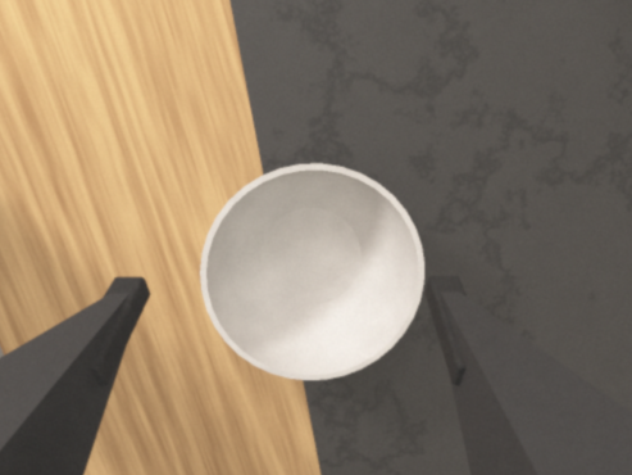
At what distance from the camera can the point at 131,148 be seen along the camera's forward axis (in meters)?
0.23

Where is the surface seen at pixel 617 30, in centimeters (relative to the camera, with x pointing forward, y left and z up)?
(22.8, -17.8, 12.2)

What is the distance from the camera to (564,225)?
0.818ft

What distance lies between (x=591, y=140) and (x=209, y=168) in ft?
0.77

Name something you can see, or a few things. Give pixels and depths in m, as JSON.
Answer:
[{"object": "bowl", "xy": [312, 271], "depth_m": 0.243}]

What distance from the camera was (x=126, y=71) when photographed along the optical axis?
0.724ft

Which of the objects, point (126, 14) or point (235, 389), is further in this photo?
point (235, 389)

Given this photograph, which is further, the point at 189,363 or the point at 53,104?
the point at 189,363

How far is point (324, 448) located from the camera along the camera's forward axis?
27.2 cm

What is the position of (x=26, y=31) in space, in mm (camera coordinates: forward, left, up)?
(214, 159, 113)

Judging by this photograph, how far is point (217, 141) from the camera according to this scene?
231 mm

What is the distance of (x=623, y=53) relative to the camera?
23.0 cm

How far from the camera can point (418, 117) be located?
0.23 metres

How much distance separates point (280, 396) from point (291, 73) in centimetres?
20.6

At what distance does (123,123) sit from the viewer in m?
0.23

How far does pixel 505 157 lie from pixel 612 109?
0.07 metres

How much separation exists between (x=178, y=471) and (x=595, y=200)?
1.087 ft
